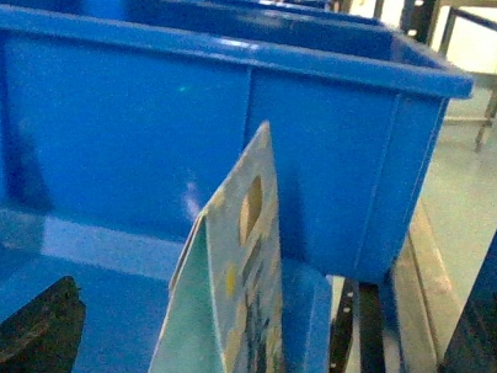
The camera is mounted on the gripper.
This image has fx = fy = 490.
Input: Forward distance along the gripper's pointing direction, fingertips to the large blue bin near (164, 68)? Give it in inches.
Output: Ignoring sideways offset, the large blue bin near (164, 68) is ahead of the fingertips along the gripper's pointing direction by 10.0 inches.
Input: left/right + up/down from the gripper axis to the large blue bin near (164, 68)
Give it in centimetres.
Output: To center the large blue bin near (164, 68) on the tool axis, the gripper moves 6.5 centimetres to the left and 3.2 centimetres down.
